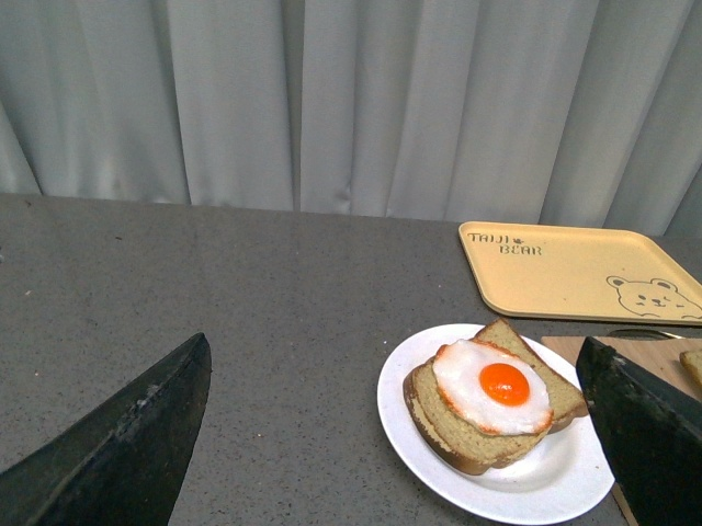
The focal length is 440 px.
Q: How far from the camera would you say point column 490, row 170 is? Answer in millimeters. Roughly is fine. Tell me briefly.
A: Depth: 677 mm.
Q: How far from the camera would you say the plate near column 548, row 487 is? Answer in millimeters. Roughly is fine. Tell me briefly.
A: Depth: 334 mm.
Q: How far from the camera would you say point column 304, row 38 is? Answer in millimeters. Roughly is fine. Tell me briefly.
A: Depth: 573 mm.
